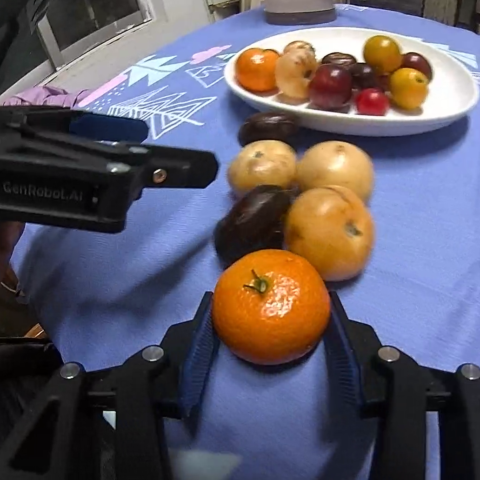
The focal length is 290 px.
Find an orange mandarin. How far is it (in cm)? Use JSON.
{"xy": [270, 305], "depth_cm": 9.1}
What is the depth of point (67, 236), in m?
0.189
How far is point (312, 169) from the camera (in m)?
0.151
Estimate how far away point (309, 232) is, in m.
0.121
